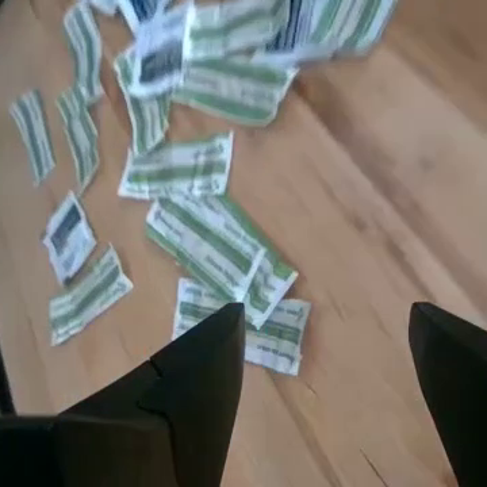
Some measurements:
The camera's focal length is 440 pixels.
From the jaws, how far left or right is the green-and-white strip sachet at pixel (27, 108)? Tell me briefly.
Approximately 23.5 centimeters to the left.
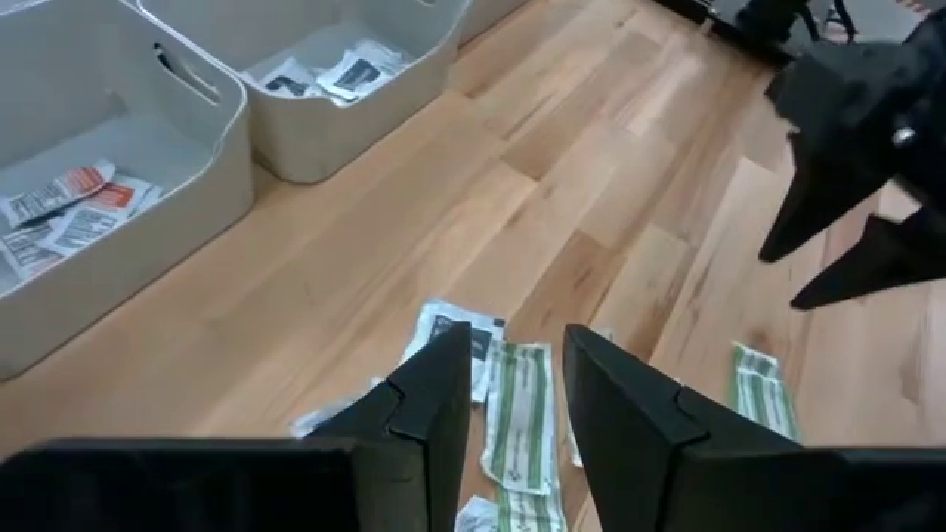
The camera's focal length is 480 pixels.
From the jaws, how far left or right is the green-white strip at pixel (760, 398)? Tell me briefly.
Approximately 17.3 centimeters to the right.
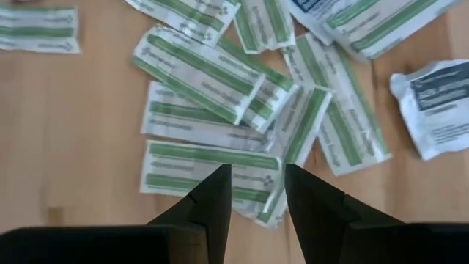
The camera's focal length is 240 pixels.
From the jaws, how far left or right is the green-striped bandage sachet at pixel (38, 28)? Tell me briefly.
Approximately 16.1 centimeters to the left.
